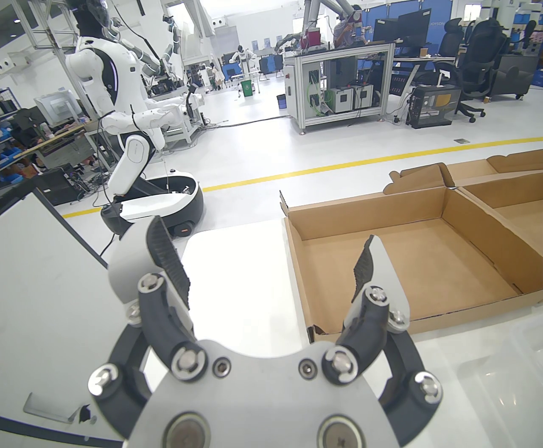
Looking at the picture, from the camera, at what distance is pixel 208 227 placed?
1.690 meters

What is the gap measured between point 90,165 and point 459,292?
464.3 cm

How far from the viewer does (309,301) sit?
0.254 meters

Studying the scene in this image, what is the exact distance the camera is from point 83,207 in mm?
2429

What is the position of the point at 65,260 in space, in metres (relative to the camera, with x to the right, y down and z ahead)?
(-0.447, 0.076, 0.432)

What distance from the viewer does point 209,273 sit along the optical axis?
0.404 m

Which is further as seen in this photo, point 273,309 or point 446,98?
point 446,98

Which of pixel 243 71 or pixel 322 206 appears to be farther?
pixel 243 71

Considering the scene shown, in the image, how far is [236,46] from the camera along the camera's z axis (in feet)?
17.069

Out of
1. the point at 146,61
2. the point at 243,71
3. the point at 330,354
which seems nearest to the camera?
the point at 330,354

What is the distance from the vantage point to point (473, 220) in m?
0.323

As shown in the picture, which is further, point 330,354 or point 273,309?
point 273,309

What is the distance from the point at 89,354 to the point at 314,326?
1.711 ft

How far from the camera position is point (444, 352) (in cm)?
23.1

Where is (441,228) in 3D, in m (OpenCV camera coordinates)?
(0.342, 0.002, 0.373)

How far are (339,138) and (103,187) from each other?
10.200 ft

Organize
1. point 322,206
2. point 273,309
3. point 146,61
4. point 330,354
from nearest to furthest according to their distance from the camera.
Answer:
point 330,354 < point 273,309 < point 322,206 < point 146,61

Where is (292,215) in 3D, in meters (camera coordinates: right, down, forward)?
(0.059, -0.022, 0.405)

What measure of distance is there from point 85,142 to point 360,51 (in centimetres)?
443.9

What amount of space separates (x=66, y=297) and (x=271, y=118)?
3.969m

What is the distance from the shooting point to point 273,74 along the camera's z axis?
5.561 meters

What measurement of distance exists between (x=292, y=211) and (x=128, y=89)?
1.313 metres

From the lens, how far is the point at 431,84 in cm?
259.4
